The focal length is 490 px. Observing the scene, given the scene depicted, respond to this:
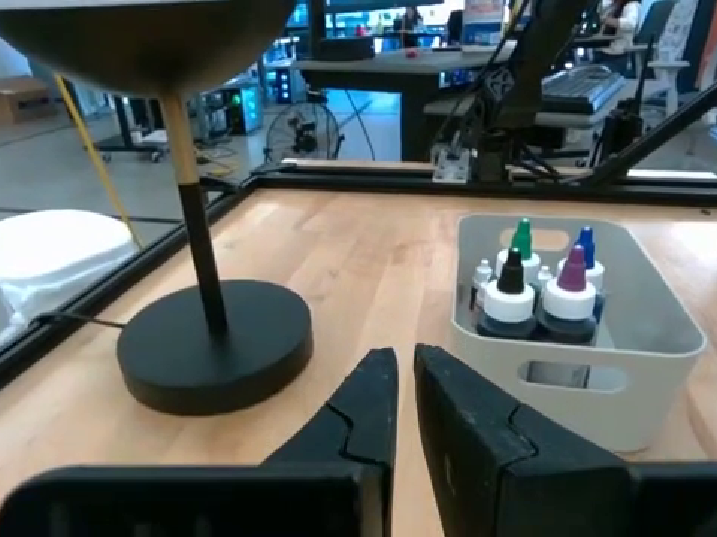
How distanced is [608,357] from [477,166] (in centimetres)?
49.8

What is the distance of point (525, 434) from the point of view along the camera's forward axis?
6.5 centimetres

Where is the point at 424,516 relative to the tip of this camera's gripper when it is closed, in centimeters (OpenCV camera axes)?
(2.7, 11.5, 15.2)

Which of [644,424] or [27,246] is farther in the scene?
[27,246]

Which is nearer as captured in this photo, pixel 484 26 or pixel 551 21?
pixel 551 21

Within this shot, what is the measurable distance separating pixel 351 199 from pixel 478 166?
19.2cm

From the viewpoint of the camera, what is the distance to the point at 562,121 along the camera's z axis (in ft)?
2.900

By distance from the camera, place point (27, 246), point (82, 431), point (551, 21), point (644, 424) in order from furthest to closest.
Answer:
point (27, 246) → point (551, 21) → point (82, 431) → point (644, 424)

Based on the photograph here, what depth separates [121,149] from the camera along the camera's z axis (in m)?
4.168

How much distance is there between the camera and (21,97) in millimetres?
4913

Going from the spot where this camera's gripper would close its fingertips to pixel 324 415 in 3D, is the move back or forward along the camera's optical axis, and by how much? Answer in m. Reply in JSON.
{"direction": "back", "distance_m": 0.038}

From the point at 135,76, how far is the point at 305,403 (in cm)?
23.1

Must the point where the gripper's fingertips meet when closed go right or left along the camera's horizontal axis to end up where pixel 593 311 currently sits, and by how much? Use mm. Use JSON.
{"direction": "right", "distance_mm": 131}

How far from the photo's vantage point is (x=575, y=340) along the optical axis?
0.892 feet

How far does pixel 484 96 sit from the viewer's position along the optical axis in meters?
0.655

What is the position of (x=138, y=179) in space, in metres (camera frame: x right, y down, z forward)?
(-1.672, -0.673, 3.651)

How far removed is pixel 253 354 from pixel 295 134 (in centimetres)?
325.4

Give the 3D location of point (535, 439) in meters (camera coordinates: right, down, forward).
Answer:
(0.023, 0.023, 0.064)

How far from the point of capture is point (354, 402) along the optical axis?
76 millimetres

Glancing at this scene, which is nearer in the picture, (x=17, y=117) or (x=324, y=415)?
(x=324, y=415)

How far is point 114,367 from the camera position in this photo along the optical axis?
384 mm

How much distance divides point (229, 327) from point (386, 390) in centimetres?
32.0

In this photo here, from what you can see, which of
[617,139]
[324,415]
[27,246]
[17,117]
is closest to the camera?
[324,415]

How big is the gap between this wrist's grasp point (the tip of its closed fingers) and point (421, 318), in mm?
330

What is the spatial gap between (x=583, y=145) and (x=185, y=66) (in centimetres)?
79.5

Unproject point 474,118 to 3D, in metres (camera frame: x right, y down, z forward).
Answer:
(0.163, -0.212, 0.686)

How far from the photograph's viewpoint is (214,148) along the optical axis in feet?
14.146
